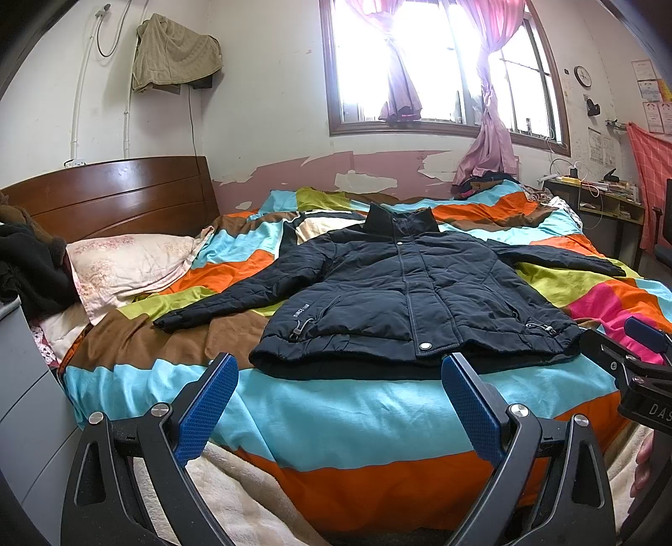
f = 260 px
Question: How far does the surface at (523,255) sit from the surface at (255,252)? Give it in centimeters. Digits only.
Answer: 77.8

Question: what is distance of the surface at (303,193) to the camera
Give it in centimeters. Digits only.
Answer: 135.9

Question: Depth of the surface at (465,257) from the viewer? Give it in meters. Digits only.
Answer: 0.608

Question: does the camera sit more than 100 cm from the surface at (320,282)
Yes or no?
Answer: No.

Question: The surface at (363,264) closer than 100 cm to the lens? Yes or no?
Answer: Yes.

